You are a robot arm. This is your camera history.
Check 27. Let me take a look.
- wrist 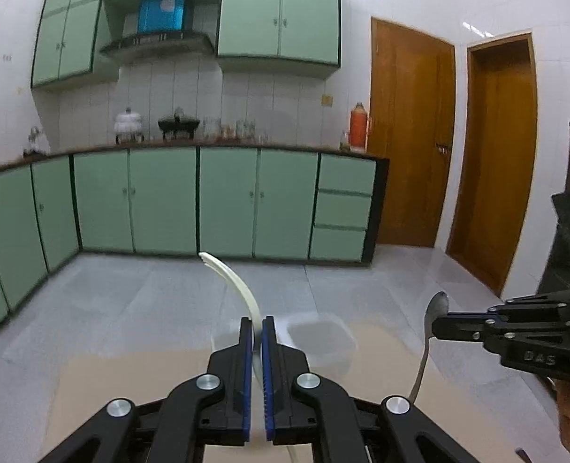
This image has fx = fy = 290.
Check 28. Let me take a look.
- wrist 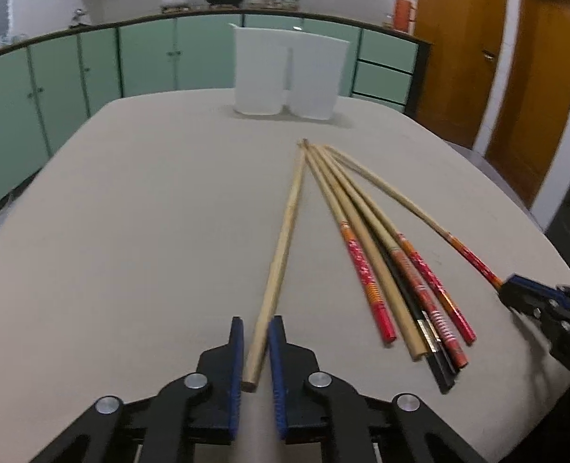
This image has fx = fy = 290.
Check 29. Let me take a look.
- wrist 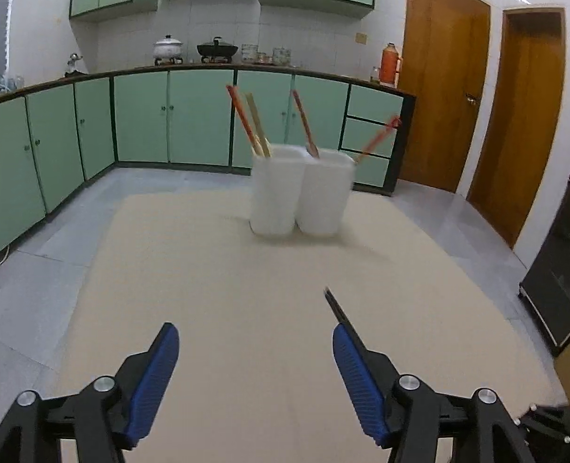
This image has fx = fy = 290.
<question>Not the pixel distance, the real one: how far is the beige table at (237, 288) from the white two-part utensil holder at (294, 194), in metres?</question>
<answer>0.16</answer>
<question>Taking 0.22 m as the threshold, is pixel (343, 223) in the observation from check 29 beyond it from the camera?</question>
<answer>Yes.</answer>
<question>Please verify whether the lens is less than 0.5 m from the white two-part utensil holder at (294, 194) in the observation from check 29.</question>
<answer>Yes.</answer>
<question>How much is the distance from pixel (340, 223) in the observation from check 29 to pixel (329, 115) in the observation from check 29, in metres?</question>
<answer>1.49</answer>
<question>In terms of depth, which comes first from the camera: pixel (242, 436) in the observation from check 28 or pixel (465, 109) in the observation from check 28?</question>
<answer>pixel (242, 436) in the observation from check 28</answer>
